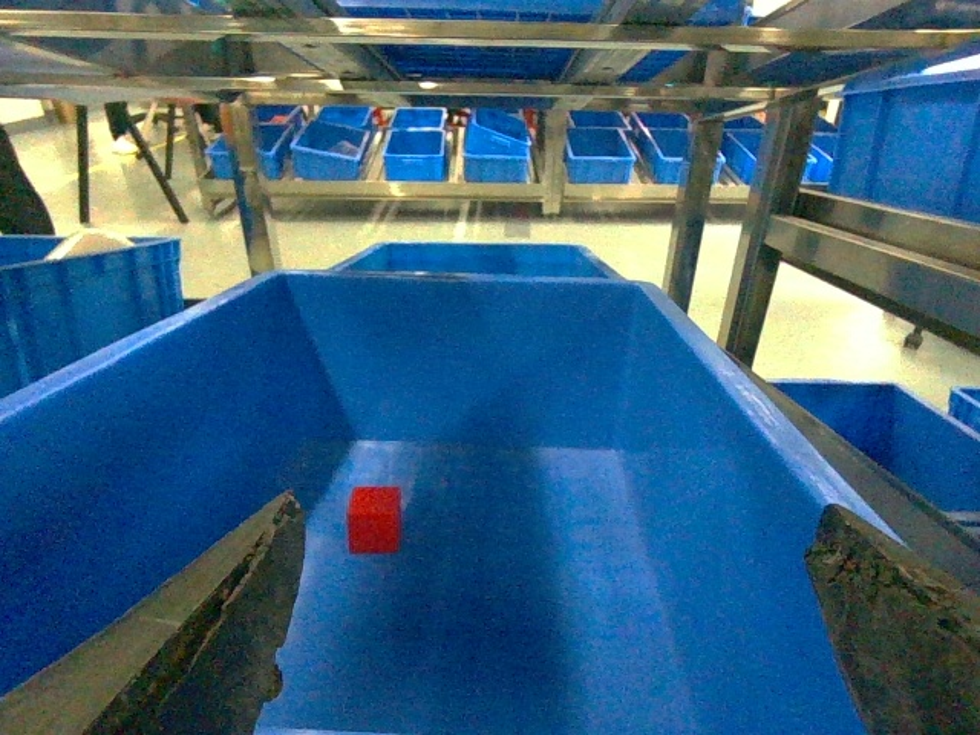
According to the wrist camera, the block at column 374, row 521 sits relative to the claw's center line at 9 inches down.
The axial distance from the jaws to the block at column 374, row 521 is 10 inches.
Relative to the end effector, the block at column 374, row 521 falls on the left.
